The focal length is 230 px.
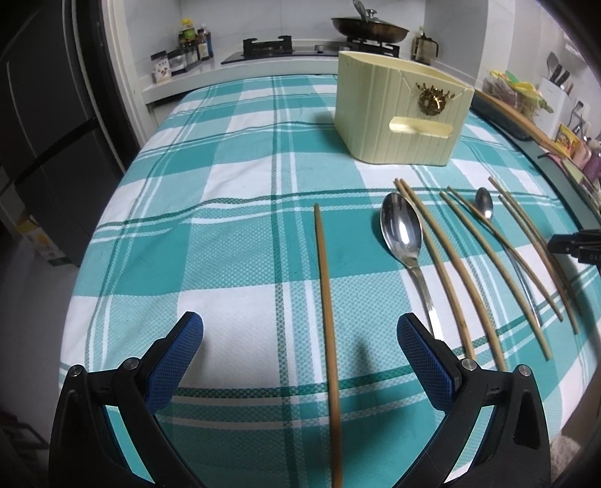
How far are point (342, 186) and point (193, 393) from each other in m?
0.23

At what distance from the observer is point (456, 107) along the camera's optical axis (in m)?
0.19

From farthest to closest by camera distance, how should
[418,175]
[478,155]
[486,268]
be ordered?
[478,155] > [418,175] > [486,268]

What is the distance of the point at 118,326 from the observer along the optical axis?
0.14m

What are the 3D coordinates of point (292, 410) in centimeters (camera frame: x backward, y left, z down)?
(-11.8, 0.3, 9.9)

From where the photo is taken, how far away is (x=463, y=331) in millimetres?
138

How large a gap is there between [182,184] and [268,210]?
0.393 ft

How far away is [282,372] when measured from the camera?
13.3 cm

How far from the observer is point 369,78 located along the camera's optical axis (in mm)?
180

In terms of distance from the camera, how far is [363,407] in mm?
117

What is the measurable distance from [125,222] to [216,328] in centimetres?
18.1

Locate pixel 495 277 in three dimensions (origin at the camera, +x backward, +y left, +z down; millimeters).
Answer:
(-165, -193, 28)

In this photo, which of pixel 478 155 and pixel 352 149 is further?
pixel 478 155

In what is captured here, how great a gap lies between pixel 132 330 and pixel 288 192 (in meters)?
0.19

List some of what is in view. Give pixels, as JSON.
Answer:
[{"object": "dark fridge", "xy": [41, 149]}, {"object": "lidded wok", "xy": [370, 27]}, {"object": "knife block", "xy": [555, 88]}, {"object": "gas hob", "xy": [269, 47]}]

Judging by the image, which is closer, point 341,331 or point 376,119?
point 341,331

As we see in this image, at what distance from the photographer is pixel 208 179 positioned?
0.25 metres

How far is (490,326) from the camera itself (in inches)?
5.29
